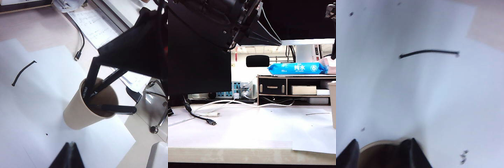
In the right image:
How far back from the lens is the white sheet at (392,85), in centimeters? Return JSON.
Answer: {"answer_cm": 25.7}
